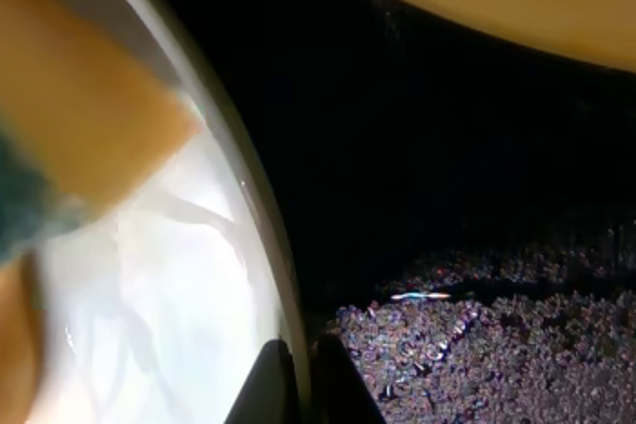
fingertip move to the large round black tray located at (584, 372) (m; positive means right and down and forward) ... 0.05, 0.00, 0.00
